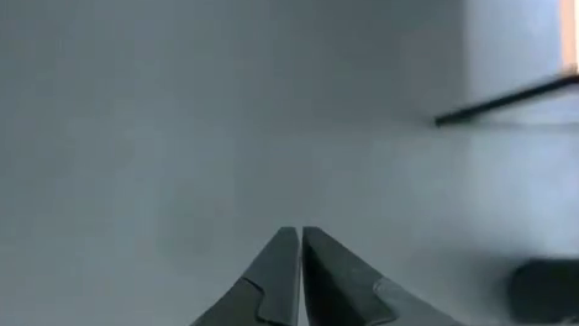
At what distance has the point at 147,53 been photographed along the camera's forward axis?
0.340m

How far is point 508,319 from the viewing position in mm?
386

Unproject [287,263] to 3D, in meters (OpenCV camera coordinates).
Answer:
(-0.001, 0.020, 0.081)

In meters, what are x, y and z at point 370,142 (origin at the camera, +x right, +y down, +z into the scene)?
(0.074, -0.018, 0.374)

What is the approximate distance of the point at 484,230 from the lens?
0.389 meters

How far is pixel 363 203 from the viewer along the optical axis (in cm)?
36.8

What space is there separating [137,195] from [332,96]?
19.1cm

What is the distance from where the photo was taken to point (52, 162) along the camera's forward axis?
31.8cm

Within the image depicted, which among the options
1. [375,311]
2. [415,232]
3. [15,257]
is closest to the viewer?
[375,311]

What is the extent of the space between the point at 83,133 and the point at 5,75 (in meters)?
0.076

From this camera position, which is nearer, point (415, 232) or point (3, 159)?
point (3, 159)

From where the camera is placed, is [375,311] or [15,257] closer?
[375,311]

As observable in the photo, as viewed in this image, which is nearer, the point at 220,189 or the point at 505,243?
the point at 220,189

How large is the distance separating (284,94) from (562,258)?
314 mm

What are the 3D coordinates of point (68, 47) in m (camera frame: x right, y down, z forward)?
(-0.183, -0.095, 0.327)

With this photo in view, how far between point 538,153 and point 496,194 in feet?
0.204

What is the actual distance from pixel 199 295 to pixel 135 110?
0.541ft

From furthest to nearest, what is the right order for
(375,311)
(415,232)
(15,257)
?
(415,232) → (15,257) → (375,311)

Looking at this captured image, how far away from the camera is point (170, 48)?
0.344 meters

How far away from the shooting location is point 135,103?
33.5 cm

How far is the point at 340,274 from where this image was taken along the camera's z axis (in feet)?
0.252

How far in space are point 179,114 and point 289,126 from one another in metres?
0.096

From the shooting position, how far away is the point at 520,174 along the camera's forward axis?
0.402 m
